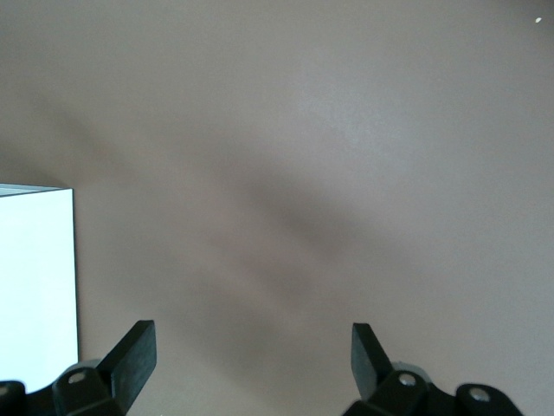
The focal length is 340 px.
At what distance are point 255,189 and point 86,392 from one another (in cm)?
39.3

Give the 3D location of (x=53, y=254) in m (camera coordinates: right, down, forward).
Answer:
(-0.335, 0.067, 0.493)

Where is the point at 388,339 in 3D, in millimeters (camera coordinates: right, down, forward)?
(161, 191, 491)

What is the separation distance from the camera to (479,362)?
477 millimetres

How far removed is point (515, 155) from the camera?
16.76 inches

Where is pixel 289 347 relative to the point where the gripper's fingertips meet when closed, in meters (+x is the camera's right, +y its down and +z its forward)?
(0.027, 0.154, 0.353)

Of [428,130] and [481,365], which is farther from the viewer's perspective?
[481,365]

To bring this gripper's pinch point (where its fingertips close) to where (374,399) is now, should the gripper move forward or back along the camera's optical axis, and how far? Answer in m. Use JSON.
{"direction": "back", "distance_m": 0.063}

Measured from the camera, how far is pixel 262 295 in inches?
20.03

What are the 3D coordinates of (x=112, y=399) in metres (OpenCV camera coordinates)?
(-0.049, 0.056, 0.097)

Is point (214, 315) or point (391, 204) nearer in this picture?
point (391, 204)

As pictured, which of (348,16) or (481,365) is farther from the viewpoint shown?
(481,365)

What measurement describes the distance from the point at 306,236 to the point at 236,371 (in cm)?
25.3

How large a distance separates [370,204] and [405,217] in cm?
5.0

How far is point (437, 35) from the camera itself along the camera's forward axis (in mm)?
416

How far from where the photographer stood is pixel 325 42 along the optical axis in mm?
437

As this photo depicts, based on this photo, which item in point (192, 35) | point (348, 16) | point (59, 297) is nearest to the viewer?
point (348, 16)

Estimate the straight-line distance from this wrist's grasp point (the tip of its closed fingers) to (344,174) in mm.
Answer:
332

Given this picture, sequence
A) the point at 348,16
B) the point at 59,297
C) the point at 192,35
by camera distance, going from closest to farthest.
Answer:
the point at 348,16 → the point at 192,35 → the point at 59,297

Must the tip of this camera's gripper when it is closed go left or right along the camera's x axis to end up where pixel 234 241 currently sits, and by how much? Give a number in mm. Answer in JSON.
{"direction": "left", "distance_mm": 56}

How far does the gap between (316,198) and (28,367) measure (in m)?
0.466

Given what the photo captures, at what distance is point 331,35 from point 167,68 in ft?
0.758

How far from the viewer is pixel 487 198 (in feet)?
1.440

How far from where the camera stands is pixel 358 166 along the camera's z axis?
0.457 meters

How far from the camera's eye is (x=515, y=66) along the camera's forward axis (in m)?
0.409

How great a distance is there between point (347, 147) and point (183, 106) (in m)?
0.240

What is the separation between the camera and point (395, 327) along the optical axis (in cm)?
48.7
